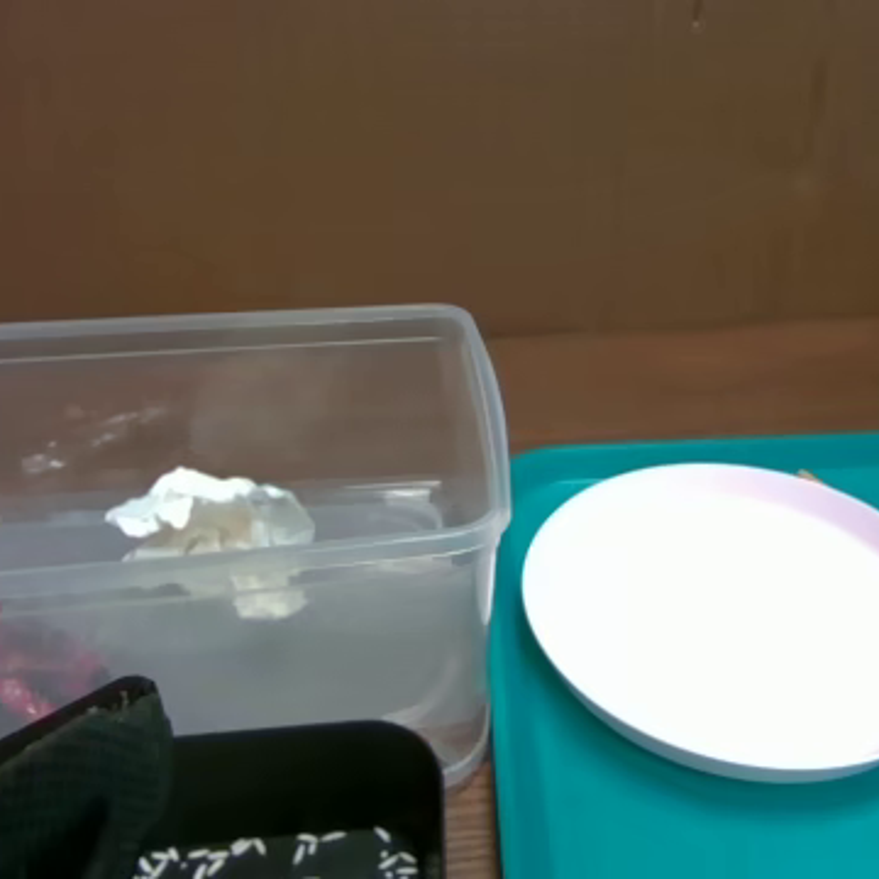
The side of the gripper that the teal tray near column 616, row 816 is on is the right.
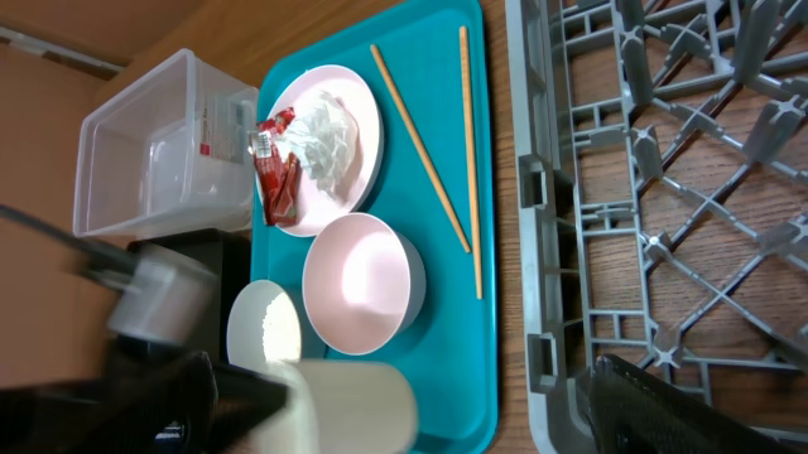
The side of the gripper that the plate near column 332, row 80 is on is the left.
